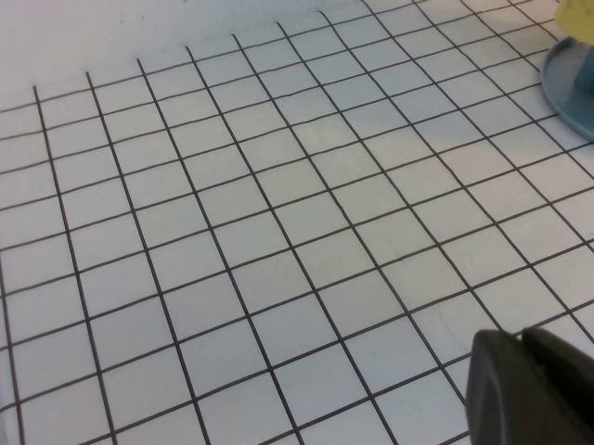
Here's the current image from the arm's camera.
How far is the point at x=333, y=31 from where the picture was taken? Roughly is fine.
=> 0.63 meters.
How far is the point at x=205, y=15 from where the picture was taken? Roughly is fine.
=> 0.57 meters.
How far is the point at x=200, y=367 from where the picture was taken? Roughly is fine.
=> 0.37 meters.
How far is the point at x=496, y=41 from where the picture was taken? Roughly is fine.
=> 0.61 meters.
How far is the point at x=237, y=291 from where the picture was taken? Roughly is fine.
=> 0.41 meters.
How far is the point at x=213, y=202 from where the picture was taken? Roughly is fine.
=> 0.46 meters.
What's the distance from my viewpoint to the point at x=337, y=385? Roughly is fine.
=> 0.36 meters.
